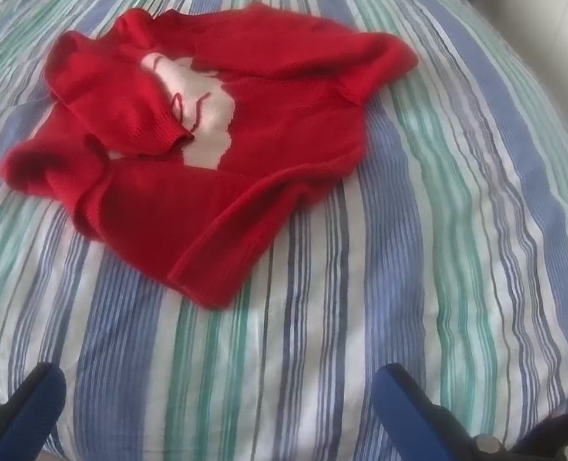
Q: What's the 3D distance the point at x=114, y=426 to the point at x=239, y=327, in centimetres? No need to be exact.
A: 11cm
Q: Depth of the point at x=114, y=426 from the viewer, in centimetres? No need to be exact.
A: 20cm
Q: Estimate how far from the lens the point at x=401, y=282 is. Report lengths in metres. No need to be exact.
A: 0.26m
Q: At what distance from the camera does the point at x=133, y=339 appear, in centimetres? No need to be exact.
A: 22cm
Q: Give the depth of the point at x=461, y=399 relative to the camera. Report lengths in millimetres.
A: 221mm
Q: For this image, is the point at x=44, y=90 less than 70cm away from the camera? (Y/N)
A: Y
